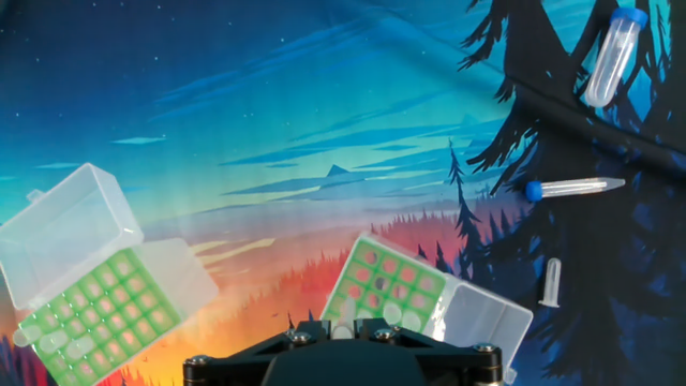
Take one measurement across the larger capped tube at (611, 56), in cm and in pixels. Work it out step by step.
Physical span ~ 3.2 cm
Endpoints: (599, 51), (627, 63)
Apparent span = sqrt((627 - 599)**2 + (63 - 51)**2) = 30 px
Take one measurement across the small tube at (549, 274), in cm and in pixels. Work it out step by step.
Physical span ~ 5.3 cm
Endpoints: (548, 306), (551, 258)
Apparent span = sqrt((551 - 548)**2 + (306 - 258)**2) = 48 px
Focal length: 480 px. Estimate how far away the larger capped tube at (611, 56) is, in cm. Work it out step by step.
Depth = focal length * physical span / apparent span = 480 * 3.2 / 30 = 51.2 cm
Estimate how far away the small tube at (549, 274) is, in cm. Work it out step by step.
Depth = focal length * physical span / apparent span = 480 * 5.3 / 48 = 53.0 cm
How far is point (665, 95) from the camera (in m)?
0.54
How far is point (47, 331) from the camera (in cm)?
43.3
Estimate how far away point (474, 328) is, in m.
0.50
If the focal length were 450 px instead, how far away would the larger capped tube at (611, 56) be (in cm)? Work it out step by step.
Depth = focal length * physical span / apparent span = 450 * 3.2 / 30 = 48.0 cm
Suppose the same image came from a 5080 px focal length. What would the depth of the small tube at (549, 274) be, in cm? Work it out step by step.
Depth = focal length * physical span / apparent span = 5080 * 5.3 / 48 = 560.9 cm
